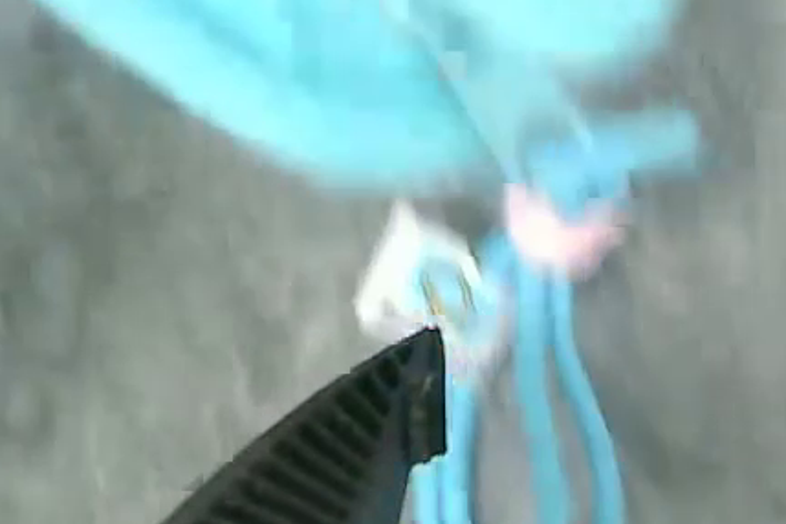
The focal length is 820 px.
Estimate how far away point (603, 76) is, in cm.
18.1
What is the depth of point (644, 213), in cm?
18.3
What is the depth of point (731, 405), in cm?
18.7
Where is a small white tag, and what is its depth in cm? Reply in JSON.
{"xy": [425, 281], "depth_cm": 17.6}
